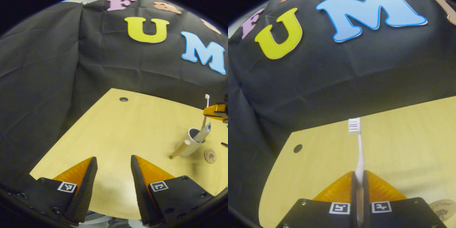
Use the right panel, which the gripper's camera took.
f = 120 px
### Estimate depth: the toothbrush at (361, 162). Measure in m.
0.141 m

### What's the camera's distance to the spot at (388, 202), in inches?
2.3 in

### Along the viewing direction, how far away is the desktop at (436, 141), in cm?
26.5 cm

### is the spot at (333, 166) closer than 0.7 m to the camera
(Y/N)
Y

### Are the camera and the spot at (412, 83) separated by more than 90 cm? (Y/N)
N

